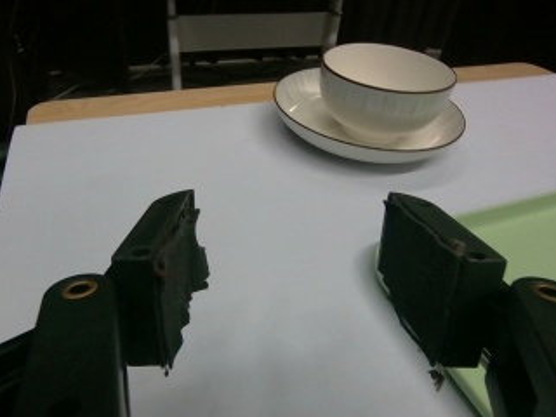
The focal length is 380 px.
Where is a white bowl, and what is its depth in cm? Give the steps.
Location: (390, 112)
Edges: (320, 81), (443, 108)
Size in pixels = √((443 - 320)² + (108 - 81)²) = 126 px
Actual size ≈ 10.3 cm
Depth = focal length × actual size / size in pixels = 380 × 10.3 / 126 = 31.1 cm
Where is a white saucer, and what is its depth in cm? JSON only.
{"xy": [297, 96], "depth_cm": 40.3}
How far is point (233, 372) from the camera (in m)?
0.185
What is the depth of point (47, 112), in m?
0.414
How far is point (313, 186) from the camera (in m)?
0.306
